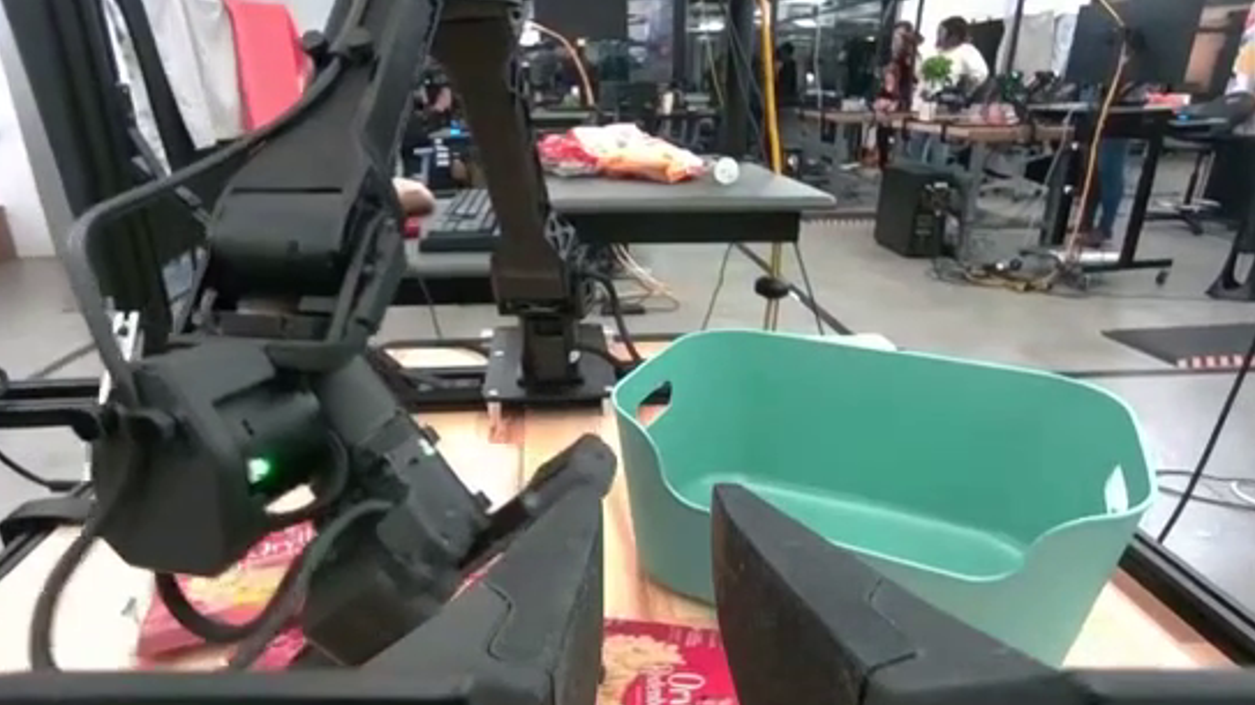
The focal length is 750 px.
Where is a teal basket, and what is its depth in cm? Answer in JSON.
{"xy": [955, 463], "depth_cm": 49.3}
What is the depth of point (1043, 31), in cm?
420.1
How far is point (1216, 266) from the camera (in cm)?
412.4
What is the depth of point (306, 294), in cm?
30.9
